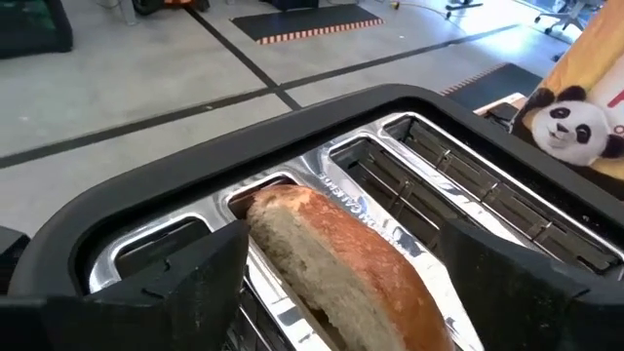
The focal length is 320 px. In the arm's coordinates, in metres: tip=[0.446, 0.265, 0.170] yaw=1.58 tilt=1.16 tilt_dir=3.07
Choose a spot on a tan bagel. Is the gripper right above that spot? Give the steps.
Tan bagel: at (341, 254)
Where the gripper would land: (344, 234)
Gap right in the image ~ -0.002 m
Gap up in the image ~ -0.011 m
Image right, in the arm's axes = (cos(yaw), sin(yaw)) = (cos(1.58), sin(1.58)) = (-0.009, 1.000)
Image up, in the arm's axes = (-sin(yaw), cos(yaw)) = (-1.000, -0.009)
Move = gap right * image right + gap up * image up = -0.002 * (-0.009, 1.000) + (-0.011) * (-1.000, -0.009) = (0.011, -0.002) m
Target = tip + move = (0.446, 0.265) + (0.011, -0.002) = (0.457, 0.263) m
Distance to move = sqrt(0.011**2 + (-0.002)**2) = 0.011 m
Lined up (within 0.02 m)? 0.011 < 0.02, so yes
